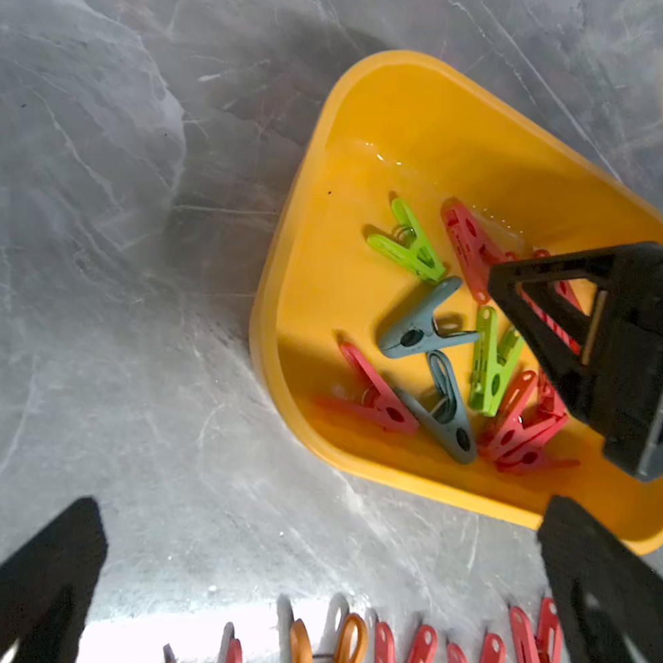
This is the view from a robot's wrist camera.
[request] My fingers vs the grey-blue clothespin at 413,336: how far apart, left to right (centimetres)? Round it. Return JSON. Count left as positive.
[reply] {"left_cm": -4}
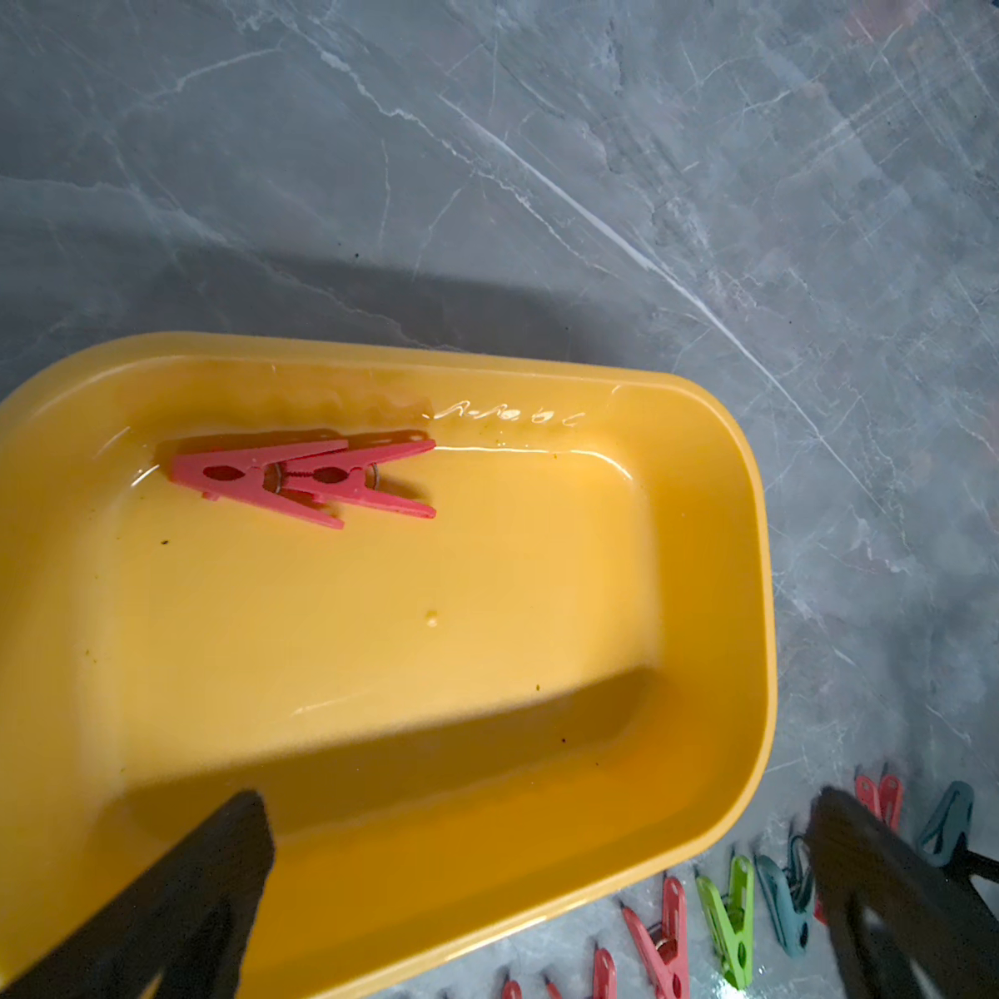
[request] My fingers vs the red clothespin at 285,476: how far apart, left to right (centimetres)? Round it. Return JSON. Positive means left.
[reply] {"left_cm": 9}
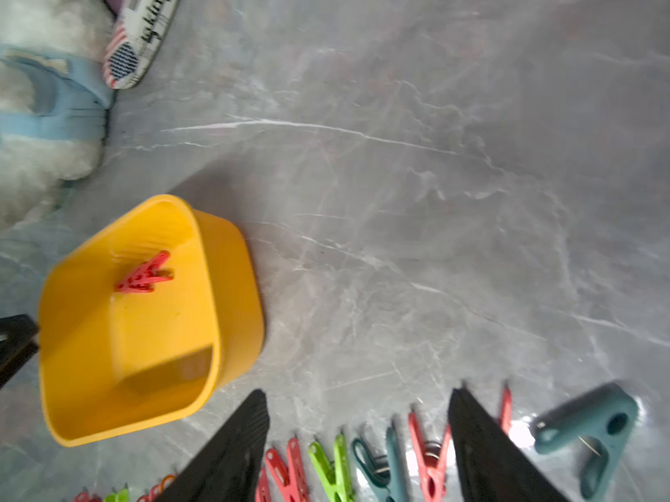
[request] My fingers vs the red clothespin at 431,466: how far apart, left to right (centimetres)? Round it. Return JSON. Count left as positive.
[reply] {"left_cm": -5}
